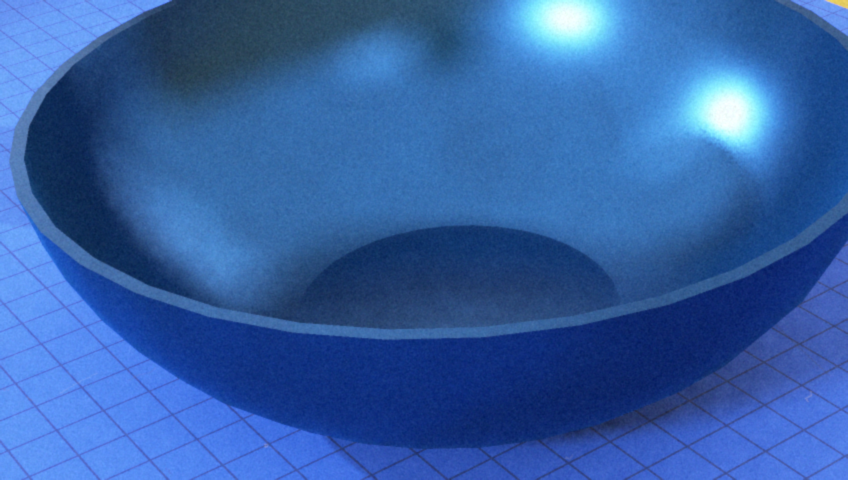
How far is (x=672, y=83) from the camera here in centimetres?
40.3

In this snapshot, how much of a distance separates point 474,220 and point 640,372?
12.8 cm

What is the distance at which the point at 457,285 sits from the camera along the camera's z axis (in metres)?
0.379

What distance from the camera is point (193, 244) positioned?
38.0 centimetres

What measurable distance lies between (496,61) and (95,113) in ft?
0.356

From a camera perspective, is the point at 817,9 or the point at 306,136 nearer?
the point at 306,136

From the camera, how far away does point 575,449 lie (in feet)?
1.084

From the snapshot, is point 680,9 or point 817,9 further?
point 817,9

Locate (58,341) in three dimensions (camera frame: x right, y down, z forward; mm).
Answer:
(-85, 24, 375)

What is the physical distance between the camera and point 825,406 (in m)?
0.338

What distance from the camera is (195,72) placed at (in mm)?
401

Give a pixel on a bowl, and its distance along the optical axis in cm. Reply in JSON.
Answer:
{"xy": [443, 201], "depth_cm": 41.1}

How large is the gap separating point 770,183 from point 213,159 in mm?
135

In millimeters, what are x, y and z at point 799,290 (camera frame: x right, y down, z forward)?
(69, 9, 297)

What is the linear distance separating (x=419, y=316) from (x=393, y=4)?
9.7cm

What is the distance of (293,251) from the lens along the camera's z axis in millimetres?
393

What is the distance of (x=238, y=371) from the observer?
0.283 metres

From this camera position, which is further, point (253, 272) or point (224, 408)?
point (253, 272)
